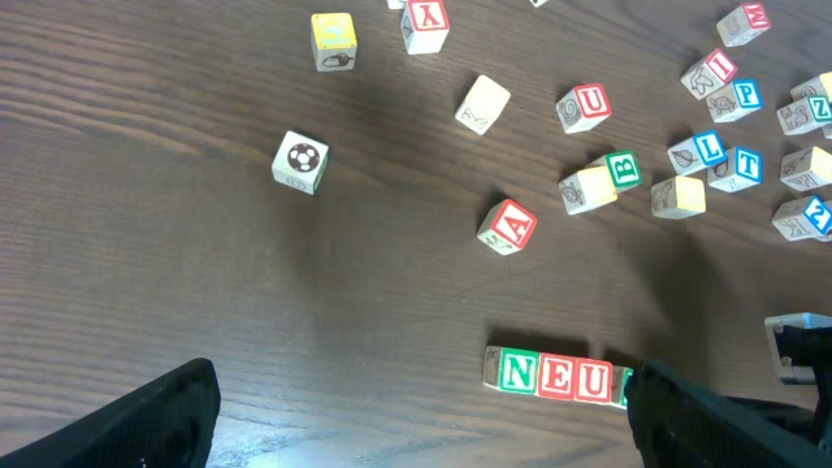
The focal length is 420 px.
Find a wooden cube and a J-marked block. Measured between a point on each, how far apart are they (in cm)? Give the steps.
Wooden cube: pixel (585, 108), depth ≈ 35.5 cm
J-marked block: pixel (510, 222), depth ≈ 31.6 cm
Offset in the image plane ≈ 12.2 cm
Depth offset = 35.5 − 31.6 = 3.9 cm
Distance = √(offset in the image plane² + depth offset²) = √(12.2² + 3.9²) = 12.8 cm
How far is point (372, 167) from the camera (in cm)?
33.2
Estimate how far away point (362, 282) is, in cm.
31.2
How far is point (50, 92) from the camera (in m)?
0.289
